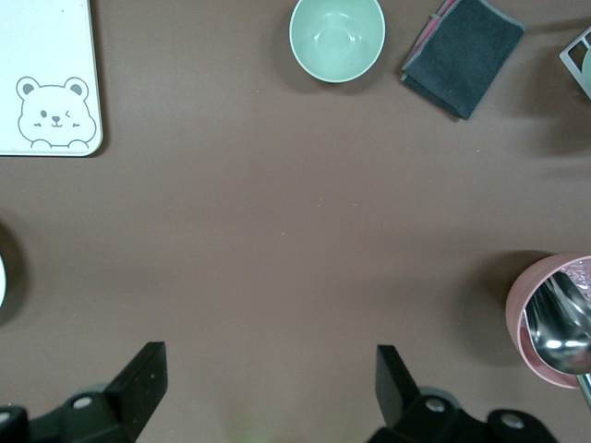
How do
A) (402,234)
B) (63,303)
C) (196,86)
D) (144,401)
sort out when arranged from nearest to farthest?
(144,401), (196,86), (402,234), (63,303)

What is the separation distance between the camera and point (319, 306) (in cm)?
57.0

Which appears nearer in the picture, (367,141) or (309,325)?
(367,141)

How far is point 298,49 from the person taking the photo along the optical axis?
0.466 metres

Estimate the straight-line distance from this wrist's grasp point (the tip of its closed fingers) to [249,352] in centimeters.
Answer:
45.8

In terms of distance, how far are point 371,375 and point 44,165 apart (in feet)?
2.008

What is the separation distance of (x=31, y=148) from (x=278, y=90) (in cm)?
37.9

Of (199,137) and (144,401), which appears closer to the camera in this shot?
(144,401)

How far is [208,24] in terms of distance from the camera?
490mm

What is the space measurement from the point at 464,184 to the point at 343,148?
0.609 ft

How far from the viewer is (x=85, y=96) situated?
512mm

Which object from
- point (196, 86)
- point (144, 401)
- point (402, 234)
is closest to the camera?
point (144, 401)

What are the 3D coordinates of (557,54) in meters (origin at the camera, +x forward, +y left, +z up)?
(0.486, -0.356, 0.231)

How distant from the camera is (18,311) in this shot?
588mm

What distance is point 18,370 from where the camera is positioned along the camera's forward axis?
61.0 cm

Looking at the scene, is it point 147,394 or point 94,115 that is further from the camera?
point 94,115

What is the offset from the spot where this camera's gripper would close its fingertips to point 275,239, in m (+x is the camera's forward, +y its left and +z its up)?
(0.387, 0.023, 0.034)

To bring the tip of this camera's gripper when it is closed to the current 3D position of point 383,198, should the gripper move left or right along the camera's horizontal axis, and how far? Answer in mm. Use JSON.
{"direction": "right", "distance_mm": 139}

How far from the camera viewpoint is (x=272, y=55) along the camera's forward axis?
19.55 inches

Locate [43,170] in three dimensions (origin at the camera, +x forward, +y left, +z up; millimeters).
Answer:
(539, 387, 80)

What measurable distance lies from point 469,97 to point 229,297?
45.9cm

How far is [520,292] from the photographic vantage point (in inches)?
19.71

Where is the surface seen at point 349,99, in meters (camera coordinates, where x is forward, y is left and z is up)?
(0.506, -0.073, 0.176)

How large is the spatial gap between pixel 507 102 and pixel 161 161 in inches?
19.94

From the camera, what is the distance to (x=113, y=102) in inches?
20.28

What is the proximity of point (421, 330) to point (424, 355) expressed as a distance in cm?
4.5

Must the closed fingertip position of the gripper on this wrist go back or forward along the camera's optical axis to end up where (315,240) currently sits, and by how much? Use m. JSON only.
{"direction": "forward", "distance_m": 0.385}
